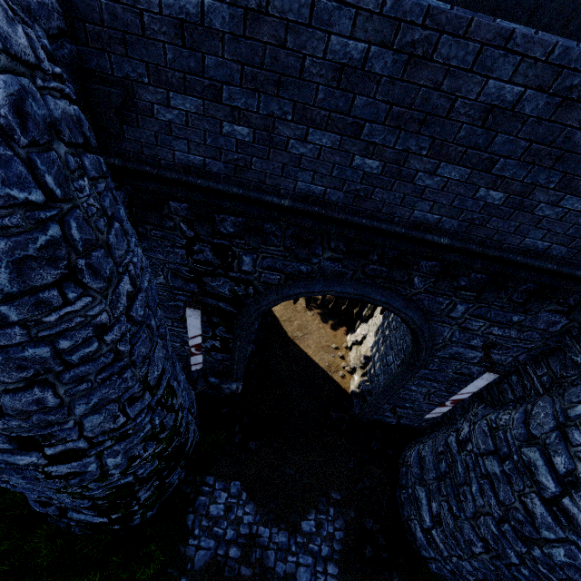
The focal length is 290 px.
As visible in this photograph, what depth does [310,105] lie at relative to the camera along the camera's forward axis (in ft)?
12.2

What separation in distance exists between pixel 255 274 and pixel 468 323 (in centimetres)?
516

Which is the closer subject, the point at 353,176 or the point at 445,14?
the point at 445,14

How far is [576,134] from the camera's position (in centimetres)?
360

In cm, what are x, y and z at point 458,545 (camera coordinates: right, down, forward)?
(445, 673, 768)

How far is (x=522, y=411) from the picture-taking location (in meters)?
7.07

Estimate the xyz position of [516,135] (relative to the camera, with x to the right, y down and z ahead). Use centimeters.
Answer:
(286, -196, 368)

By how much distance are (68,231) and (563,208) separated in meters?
6.41

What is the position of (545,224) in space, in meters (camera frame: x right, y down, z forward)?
(3.91, -1.01, 4.46)

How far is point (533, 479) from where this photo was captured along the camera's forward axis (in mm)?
6074

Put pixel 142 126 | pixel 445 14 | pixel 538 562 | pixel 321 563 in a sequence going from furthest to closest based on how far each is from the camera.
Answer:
1. pixel 321 563
2. pixel 538 562
3. pixel 142 126
4. pixel 445 14

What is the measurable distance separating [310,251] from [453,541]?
875 centimetres

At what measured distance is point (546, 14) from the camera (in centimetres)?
539

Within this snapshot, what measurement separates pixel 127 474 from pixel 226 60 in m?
7.48

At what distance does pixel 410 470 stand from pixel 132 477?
8545 mm

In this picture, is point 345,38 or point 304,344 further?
point 304,344

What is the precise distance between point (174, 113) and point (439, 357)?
26.7ft

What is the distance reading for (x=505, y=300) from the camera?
6250mm

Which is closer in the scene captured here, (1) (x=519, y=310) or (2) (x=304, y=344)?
(1) (x=519, y=310)

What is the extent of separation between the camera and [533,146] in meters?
3.75

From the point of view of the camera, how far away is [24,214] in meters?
2.56

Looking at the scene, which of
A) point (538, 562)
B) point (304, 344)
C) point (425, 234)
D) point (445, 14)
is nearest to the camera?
point (445, 14)

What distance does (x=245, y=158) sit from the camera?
428cm
